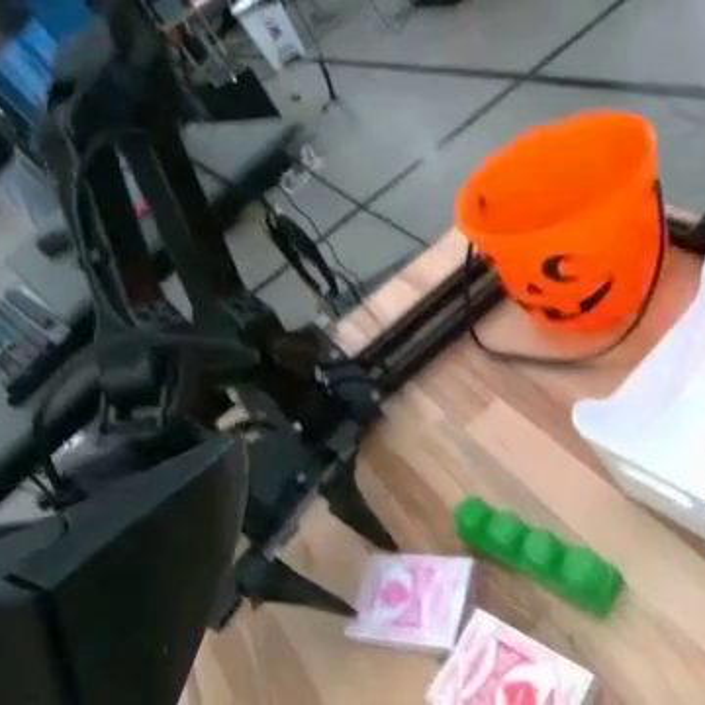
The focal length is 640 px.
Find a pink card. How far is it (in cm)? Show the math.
Position in the image: (416, 586)
Endpoints: (403, 646), (417, 555)
Span in pixels = √((417 − 403)² + (646 − 555)²) = 92 px
Real span ≈ 6.5 cm
Distance = focal length × real span ÷ span in pixels = 640 × 6.5 ÷ 92 = 45.2 cm
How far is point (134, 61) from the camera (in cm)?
46.4
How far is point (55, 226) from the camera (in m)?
1.114
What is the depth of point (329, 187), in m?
3.341
